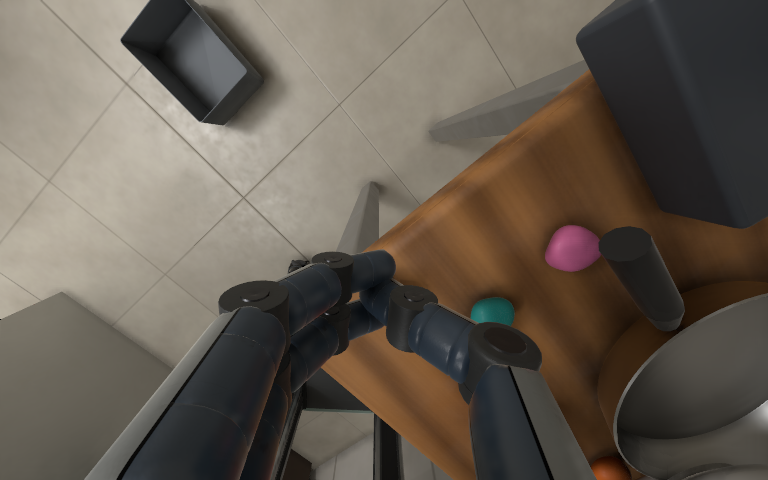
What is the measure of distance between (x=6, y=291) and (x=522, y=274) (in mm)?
1955

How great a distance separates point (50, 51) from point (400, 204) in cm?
124.6

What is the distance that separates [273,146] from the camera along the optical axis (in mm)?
973

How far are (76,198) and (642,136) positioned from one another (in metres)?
1.58

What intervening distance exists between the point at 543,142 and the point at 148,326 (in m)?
1.62

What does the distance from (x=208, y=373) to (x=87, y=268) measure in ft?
5.26

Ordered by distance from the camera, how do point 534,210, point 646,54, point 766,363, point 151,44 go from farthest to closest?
point 151,44 > point 766,363 > point 534,210 > point 646,54

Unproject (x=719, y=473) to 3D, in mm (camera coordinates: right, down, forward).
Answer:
(251, 175, 201)

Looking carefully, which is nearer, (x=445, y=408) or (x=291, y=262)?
(x=445, y=408)

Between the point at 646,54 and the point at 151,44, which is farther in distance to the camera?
the point at 151,44

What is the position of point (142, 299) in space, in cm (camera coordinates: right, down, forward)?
(-104.6, 25.8, 116.5)

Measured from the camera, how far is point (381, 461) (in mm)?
762

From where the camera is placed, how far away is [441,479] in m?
1.05

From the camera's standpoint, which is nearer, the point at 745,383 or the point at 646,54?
the point at 646,54

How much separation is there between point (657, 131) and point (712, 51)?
4.0 centimetres

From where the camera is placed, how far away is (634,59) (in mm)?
136

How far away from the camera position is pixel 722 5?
11.4 cm

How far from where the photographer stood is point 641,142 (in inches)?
6.54

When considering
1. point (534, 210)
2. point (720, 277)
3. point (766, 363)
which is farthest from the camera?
point (766, 363)

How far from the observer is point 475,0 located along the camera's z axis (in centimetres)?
84.5

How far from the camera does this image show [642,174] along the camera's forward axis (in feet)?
0.60

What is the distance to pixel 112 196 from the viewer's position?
102.0 cm

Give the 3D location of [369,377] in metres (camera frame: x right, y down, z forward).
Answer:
(-0.013, 0.123, 0.241)
